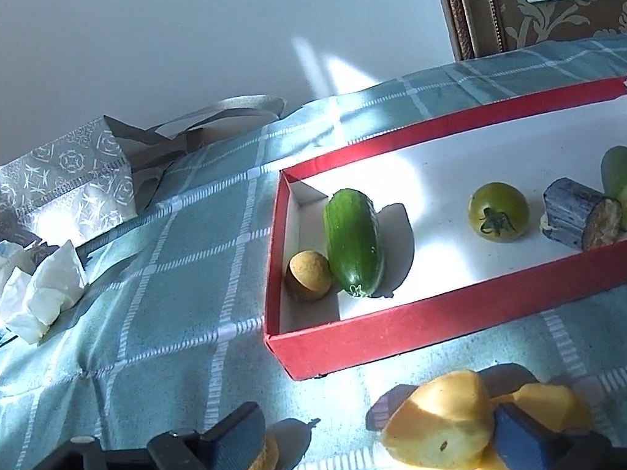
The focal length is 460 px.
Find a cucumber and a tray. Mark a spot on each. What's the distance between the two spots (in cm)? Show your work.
Cucumber: at (355, 250), depth ~ 24.2 cm
Tray: at (426, 165), depth ~ 34.0 cm
Difference across the image ~ 9.1 cm
Depth difference = 34.0 - 24.2 = 9.8 cm
Distance = sqrt(difference across the image**2 + depth difference**2) = sqrt(9.1**2 + 9.8**2) = 13.4 cm
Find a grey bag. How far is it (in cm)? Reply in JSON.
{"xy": [75, 187], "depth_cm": 41.0}
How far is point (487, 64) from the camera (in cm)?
51.3
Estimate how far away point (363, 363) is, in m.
0.219
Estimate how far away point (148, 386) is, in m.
0.248
